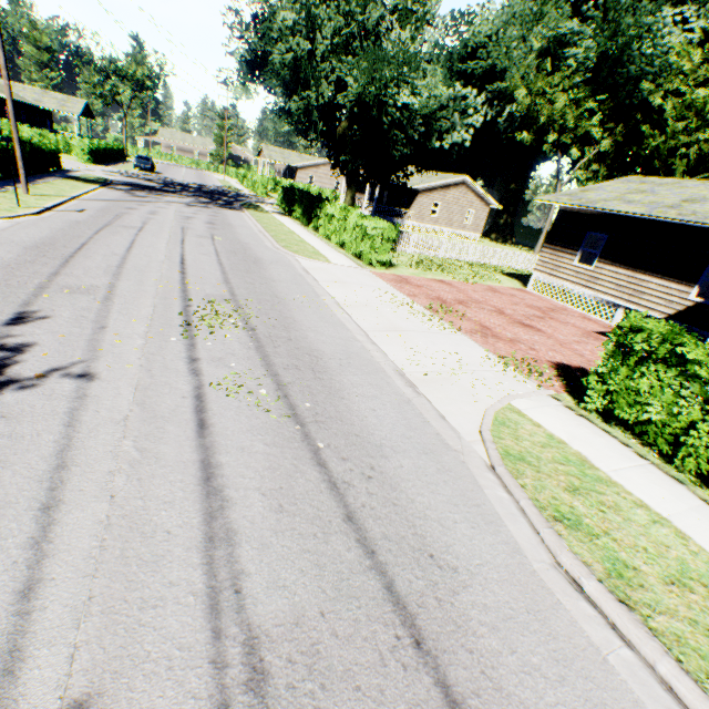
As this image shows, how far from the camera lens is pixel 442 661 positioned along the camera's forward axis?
111 inches

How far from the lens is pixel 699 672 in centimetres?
304

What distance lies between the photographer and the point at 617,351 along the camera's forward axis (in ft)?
21.8

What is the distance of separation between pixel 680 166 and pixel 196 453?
44536 mm

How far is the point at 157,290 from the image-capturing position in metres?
8.72

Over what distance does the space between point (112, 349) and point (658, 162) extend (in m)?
45.6

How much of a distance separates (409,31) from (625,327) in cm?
1916

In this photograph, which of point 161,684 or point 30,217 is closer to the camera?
point 161,684

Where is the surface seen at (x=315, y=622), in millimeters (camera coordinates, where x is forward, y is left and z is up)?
(2893, 321, -2183)

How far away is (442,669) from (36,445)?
456 centimetres

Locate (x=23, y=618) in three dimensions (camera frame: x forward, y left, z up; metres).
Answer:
(2.54, 2.37, -1.89)

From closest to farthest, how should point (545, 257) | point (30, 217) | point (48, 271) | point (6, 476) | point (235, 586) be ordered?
point (235, 586) → point (6, 476) → point (48, 271) → point (30, 217) → point (545, 257)

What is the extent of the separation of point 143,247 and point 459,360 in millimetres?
10884

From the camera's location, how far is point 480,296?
15812mm

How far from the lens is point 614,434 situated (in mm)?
6551

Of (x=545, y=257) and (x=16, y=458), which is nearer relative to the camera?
(x=16, y=458)

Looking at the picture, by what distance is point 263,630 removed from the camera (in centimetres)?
277

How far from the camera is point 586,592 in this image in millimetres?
3617

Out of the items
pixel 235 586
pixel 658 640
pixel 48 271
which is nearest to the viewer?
pixel 235 586

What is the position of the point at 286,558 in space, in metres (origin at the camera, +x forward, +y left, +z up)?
(3.31, 0.64, -1.91)

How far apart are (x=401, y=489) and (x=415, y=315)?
745 centimetres

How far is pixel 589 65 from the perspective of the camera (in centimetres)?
3800
